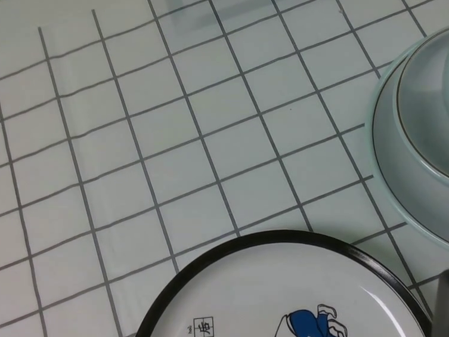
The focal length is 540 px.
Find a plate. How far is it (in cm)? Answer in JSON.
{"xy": [285, 308], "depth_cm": 34.4}
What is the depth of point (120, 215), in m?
0.39
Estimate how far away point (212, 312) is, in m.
0.35
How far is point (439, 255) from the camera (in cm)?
35.5
